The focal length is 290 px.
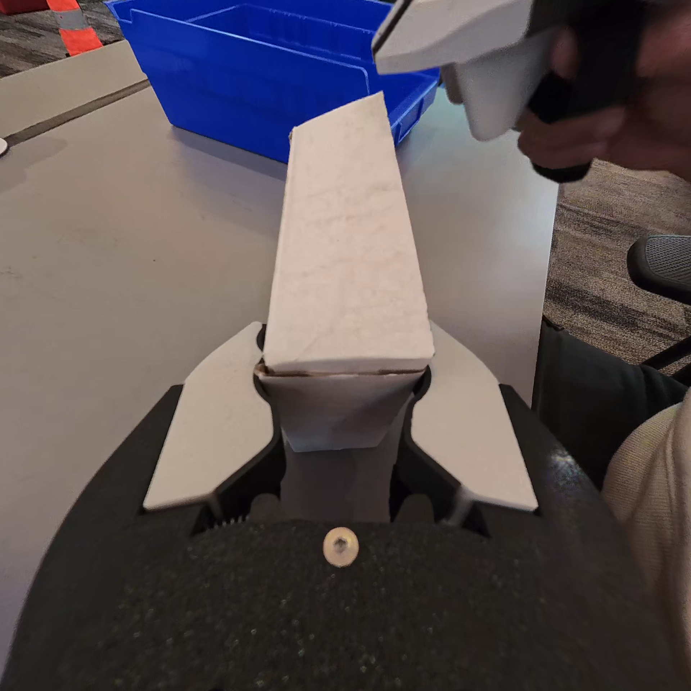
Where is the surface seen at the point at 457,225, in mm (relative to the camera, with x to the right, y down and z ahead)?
(115, -122, 295)

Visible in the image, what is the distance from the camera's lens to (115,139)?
0.344 m

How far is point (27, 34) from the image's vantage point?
2.291 m

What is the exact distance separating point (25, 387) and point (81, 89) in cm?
47.5

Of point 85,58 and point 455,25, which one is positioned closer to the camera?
point 455,25

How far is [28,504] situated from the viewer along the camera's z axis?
6.01 inches

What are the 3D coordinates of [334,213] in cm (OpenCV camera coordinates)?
(-0.4, -5.3, 11.6)

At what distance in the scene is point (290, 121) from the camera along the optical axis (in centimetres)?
29.0

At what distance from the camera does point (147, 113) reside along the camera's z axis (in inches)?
15.00

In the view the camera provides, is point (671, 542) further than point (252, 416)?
Yes

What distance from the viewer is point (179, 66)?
295mm

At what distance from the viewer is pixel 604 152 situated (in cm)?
17.7

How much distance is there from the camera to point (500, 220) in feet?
0.999

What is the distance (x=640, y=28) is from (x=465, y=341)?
16.3 centimetres

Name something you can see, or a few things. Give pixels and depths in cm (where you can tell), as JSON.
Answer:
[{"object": "black mesh chair", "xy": [662, 261]}, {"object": "orange cone", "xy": [76, 28], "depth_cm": 123.2}, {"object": "grey table", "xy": [112, 224], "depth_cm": 26.8}]

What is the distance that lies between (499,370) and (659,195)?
7.516 feet

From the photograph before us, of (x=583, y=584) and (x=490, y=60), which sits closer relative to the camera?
(x=583, y=584)
